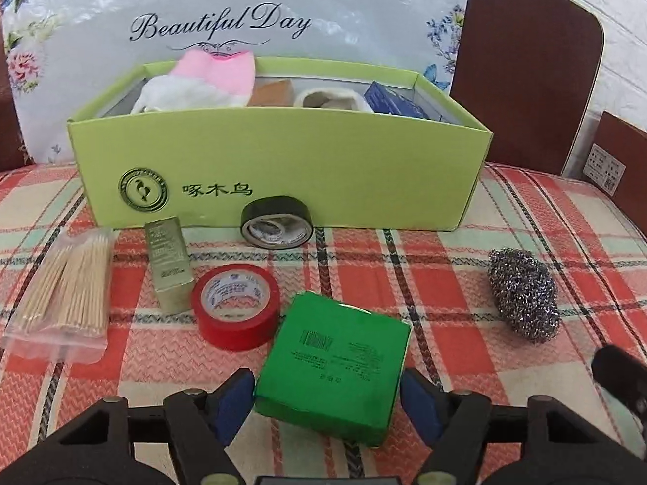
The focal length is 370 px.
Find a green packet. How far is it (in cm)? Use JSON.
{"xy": [338, 364], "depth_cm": 14.6}
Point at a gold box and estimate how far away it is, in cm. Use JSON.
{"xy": [167, 267], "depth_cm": 18.7}
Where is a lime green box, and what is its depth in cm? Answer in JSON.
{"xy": [278, 171], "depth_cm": 22.2}
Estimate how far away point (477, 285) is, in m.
0.242
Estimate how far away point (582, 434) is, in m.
0.070
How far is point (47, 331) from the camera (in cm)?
16.7
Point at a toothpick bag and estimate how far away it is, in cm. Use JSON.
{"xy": [66, 294], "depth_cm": 18.1}
